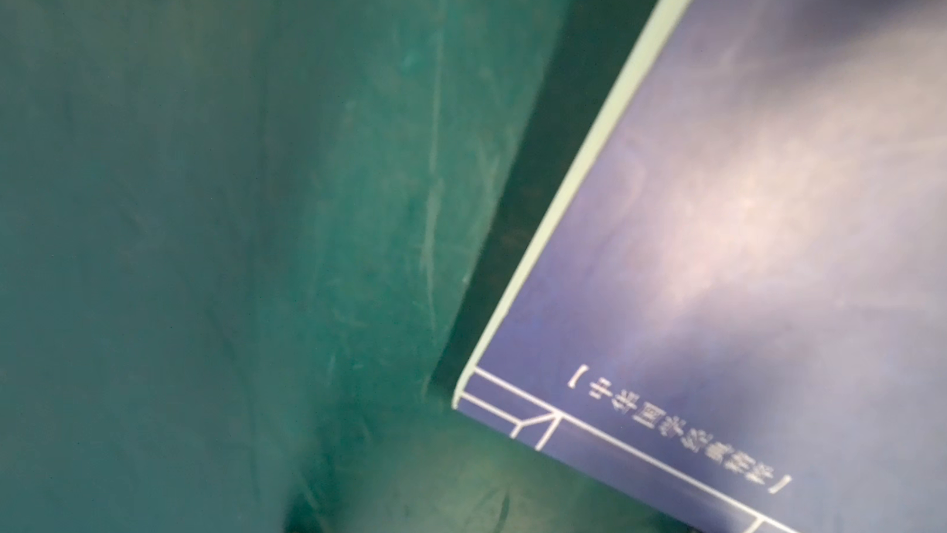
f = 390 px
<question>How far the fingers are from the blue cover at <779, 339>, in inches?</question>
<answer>2.8</answer>
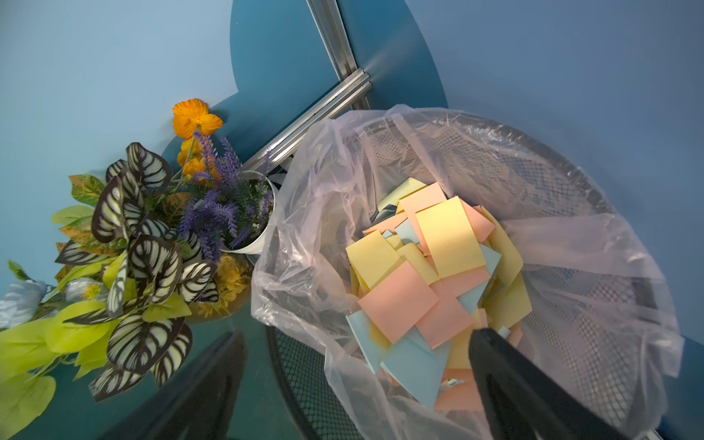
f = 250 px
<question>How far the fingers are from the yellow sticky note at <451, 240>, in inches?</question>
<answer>7.1</answer>
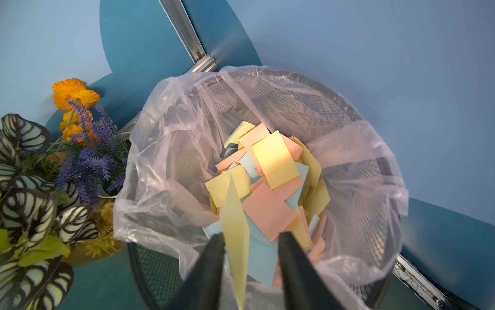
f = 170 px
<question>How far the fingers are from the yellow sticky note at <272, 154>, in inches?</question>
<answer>6.4</answer>
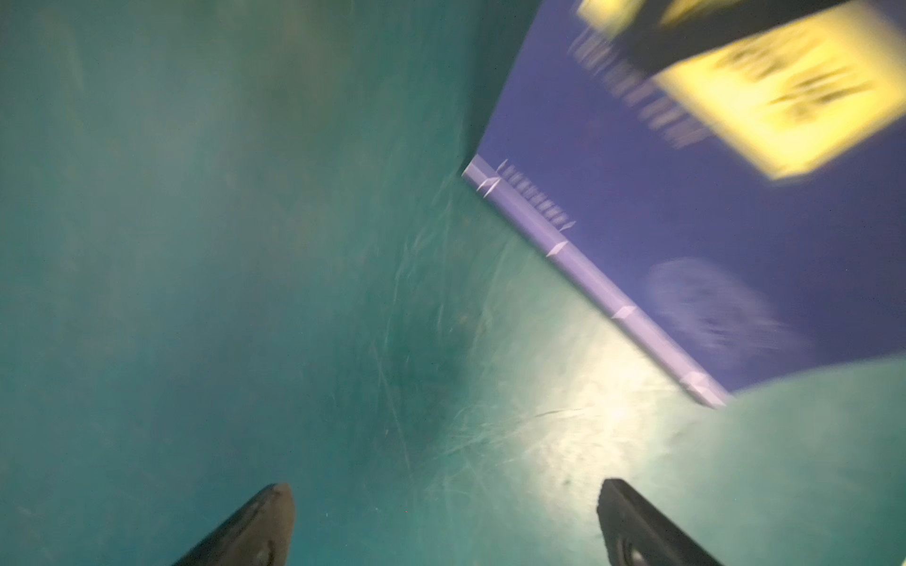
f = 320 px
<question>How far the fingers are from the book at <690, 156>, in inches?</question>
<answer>4.7</answer>
